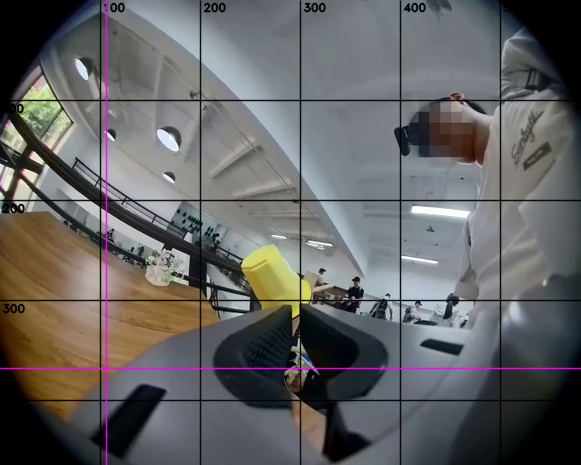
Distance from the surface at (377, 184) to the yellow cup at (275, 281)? about 3.54 meters
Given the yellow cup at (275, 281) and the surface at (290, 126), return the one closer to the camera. the yellow cup at (275, 281)
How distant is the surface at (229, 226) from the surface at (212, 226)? about 1.34 meters
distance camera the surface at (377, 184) about 2.80 meters
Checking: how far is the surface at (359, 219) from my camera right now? about 3.44 meters
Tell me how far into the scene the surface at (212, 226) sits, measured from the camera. about 7.41 meters
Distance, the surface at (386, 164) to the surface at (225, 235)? about 7.92 meters
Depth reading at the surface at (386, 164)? about 2.29 meters
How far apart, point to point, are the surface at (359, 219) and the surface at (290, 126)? about 2.93 meters
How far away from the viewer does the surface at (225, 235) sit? about 7.46 meters
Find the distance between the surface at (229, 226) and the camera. about 7.01 meters
